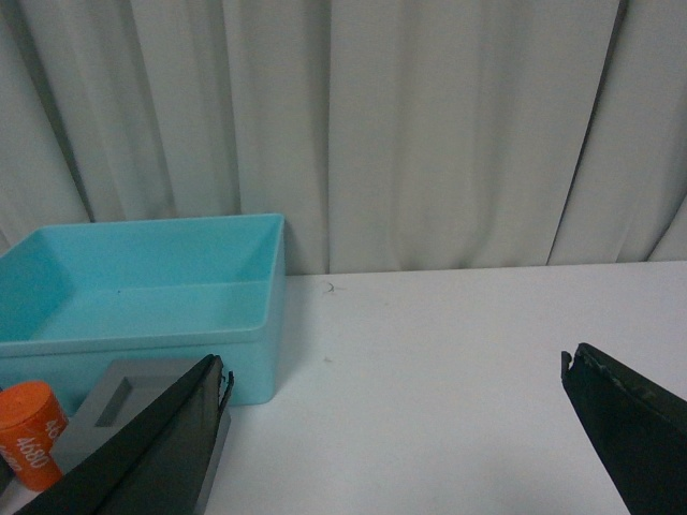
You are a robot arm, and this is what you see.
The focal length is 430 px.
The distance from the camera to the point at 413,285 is 59.2 cm.
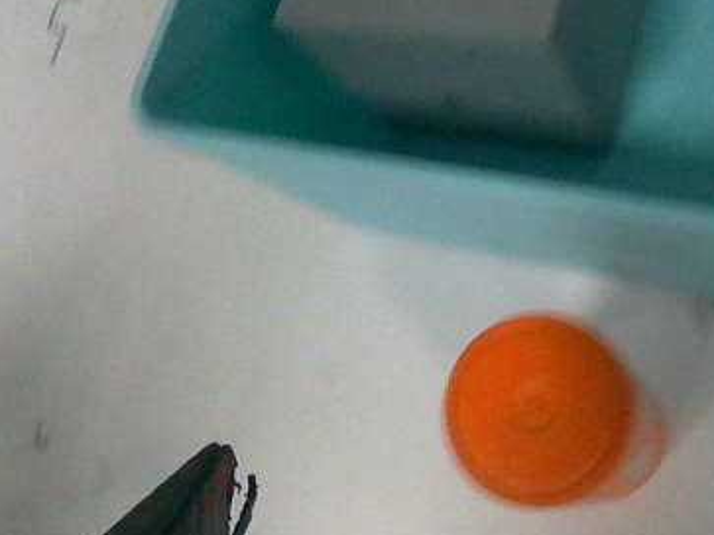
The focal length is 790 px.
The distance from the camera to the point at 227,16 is 24.8 cm.
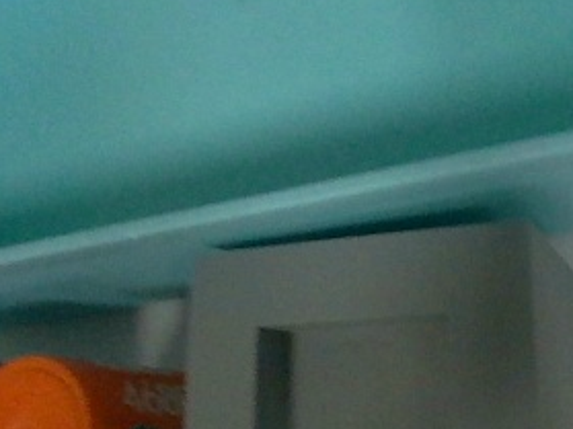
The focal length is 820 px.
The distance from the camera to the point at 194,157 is 32.3 cm.
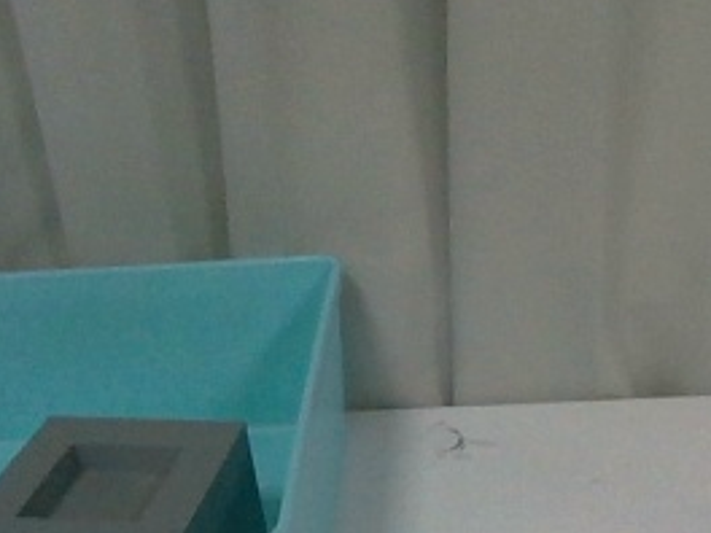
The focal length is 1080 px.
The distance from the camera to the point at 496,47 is 50.5 cm.
